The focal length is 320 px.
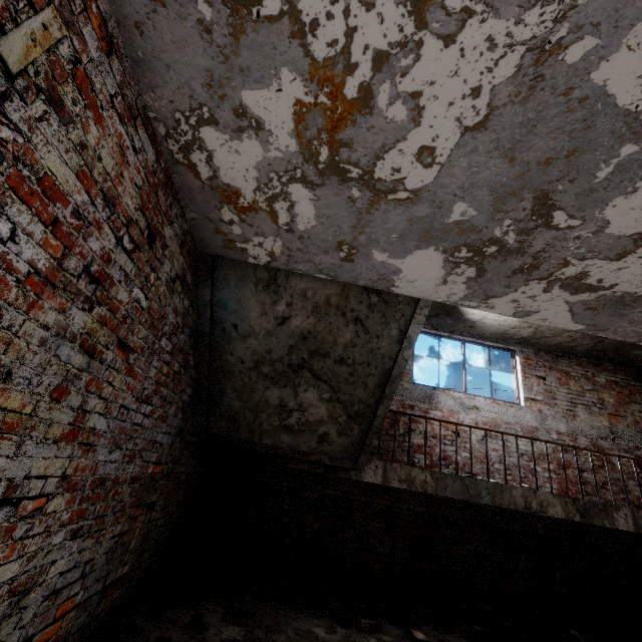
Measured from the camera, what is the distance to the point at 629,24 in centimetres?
127

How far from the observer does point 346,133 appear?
1860mm

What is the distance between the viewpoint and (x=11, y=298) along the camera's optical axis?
131 centimetres

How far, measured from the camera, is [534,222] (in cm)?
219

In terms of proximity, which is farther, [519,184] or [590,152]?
[519,184]

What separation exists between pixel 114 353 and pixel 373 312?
2.37 m

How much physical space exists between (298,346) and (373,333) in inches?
34.6

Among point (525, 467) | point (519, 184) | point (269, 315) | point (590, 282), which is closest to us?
point (519, 184)

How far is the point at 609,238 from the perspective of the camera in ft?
7.23

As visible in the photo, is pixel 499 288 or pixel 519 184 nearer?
pixel 519 184

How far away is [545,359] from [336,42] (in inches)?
336

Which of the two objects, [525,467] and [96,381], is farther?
[525,467]

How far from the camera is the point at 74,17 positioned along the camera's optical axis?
1.34 metres

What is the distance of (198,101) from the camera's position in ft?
6.03

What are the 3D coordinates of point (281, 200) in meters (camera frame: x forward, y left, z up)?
(2.40, 0.30, 0.90)

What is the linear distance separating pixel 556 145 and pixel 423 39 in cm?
92

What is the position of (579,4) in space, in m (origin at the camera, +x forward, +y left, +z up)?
(1.24, -1.00, 1.23)

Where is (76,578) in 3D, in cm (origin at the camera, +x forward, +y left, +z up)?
(221, 168, -177)

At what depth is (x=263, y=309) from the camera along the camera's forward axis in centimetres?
354

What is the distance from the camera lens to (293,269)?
10.5 ft

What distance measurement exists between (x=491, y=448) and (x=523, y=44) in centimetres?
709

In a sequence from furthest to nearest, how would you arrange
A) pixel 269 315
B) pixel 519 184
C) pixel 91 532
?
1. pixel 269 315
2. pixel 91 532
3. pixel 519 184

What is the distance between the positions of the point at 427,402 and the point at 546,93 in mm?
6250
